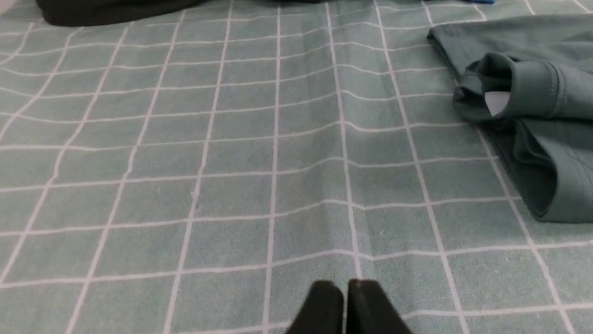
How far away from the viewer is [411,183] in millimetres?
339

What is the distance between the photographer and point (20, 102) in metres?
0.449

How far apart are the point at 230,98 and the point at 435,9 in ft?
0.749

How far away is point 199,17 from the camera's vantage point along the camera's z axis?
56.0 cm

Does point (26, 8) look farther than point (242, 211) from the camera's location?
Yes

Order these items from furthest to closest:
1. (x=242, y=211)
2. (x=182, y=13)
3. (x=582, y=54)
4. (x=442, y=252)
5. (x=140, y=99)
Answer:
(x=182, y=13), (x=140, y=99), (x=582, y=54), (x=242, y=211), (x=442, y=252)

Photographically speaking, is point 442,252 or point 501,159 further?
point 501,159

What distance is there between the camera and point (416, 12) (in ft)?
1.752

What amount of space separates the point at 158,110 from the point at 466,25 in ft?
0.860

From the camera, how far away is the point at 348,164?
1.170 feet

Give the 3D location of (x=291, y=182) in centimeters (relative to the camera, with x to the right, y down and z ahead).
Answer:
(-0.3, 1.0, 35.0)

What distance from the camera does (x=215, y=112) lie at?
42.4 cm

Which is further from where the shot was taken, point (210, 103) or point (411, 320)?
point (210, 103)

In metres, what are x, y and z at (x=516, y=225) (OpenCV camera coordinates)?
(0.121, 0.032, 0.304)

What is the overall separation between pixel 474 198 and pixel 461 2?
11.37 inches

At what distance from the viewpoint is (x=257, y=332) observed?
0.266m

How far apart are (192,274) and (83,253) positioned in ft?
0.214

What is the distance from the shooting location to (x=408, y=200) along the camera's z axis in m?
0.328

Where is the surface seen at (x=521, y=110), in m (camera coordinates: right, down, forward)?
(0.129, -0.032, 0.318)

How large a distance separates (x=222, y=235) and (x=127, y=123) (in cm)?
14.6

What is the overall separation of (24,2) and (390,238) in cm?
51.0

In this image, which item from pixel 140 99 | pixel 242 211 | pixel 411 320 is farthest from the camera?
pixel 140 99

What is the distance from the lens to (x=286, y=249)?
30.4cm
